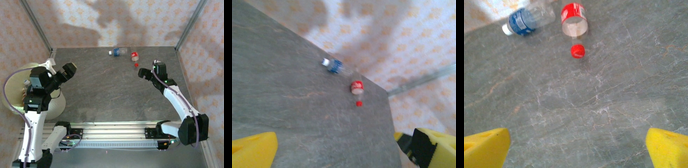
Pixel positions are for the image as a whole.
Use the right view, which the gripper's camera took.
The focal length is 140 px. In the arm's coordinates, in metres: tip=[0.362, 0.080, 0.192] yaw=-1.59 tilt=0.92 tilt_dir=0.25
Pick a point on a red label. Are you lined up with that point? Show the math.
Red label: at (573, 10)
Going straight down, the gripper lands at: (609, 140)
Offset right in the image: about -0.046 m
Offset up in the image: about 0.267 m
Image right, in the arm's axes = (cos(yaw), sin(yaw)) = (cos(-1.59), sin(-1.59)) = (-0.019, -1.000)
Image up, in the arm's axes = (-sin(yaw), cos(yaw)) = (1.000, -0.019)
Move = offset right * image right + offset up * image up = -0.046 * (-0.019, -1.000) + 0.267 * (1.000, -0.019) = (0.268, 0.041) m
Goal = tip + move = (0.362, 0.080) + (0.268, 0.041) = (0.630, 0.121) m
Distance to move = sqrt(0.268^2 + 0.041^2) = 0.271 m
Lined up (within 0.02 m)? 0.271 >= 0.02, so no
